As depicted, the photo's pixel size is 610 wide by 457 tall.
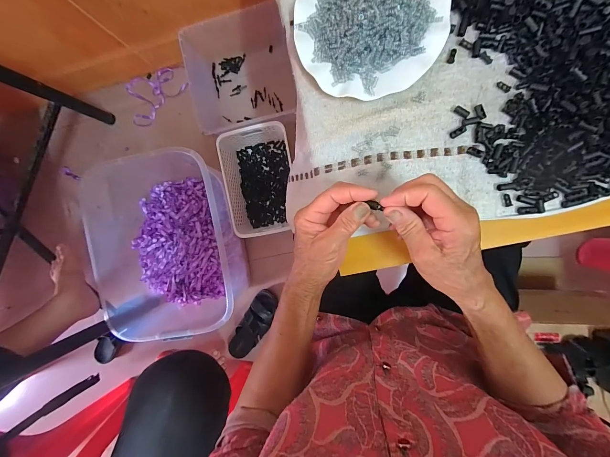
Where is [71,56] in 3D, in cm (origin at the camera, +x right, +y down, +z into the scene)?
(-71.2, -52.5, 81.7)

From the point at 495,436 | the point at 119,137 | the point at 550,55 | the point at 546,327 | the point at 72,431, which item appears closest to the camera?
the point at 495,436

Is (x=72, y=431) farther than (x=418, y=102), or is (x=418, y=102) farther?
(x=72, y=431)

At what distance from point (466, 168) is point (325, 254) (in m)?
0.225

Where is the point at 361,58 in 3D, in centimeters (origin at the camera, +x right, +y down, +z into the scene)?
(7.2, -21.4, 33.6)

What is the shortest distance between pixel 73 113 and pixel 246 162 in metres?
0.608

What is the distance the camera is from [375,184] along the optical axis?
360 millimetres

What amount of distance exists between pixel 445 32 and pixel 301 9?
0.178m

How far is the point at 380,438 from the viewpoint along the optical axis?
0.241 meters

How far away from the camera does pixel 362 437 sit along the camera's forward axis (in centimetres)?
24.3

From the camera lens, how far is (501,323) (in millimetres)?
265

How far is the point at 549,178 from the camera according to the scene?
32.3 cm

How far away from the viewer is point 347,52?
331 millimetres

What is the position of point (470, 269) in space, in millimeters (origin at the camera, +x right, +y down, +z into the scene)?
(150, 37, 241)

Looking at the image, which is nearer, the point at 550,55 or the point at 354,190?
the point at 354,190

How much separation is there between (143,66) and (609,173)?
1.225 m

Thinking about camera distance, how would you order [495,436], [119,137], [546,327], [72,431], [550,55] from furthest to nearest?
[119,137]
[72,431]
[546,327]
[550,55]
[495,436]

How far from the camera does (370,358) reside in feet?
1.050

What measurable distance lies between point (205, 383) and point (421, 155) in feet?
1.587

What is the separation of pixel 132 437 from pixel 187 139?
79.3 centimetres

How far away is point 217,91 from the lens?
0.875 metres

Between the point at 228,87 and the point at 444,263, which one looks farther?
the point at 228,87

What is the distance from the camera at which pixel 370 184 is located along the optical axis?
14.21 inches
